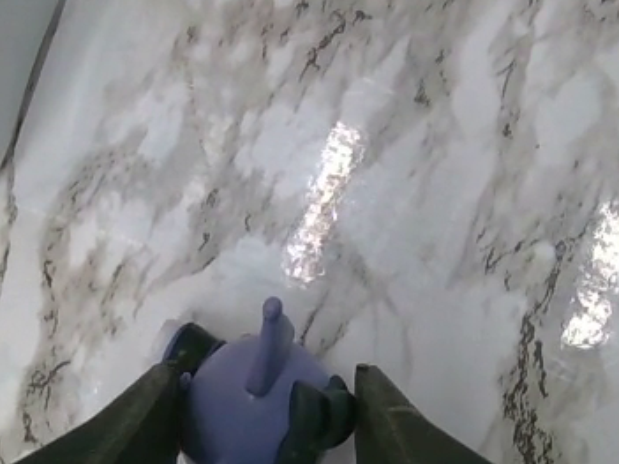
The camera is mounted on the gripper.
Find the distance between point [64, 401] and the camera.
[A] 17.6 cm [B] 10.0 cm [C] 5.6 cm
[A] 17.6 cm

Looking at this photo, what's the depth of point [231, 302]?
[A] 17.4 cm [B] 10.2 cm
[A] 17.4 cm

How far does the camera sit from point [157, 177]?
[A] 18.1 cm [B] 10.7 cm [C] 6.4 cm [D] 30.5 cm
[A] 18.1 cm

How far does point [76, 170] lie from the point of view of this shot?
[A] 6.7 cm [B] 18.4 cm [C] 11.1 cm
[B] 18.4 cm

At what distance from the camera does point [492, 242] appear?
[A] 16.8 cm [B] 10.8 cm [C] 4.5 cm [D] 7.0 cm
[A] 16.8 cm

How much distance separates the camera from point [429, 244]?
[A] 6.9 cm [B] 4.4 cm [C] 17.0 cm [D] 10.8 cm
[C] 17.0 cm

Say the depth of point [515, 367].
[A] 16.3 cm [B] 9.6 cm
[A] 16.3 cm

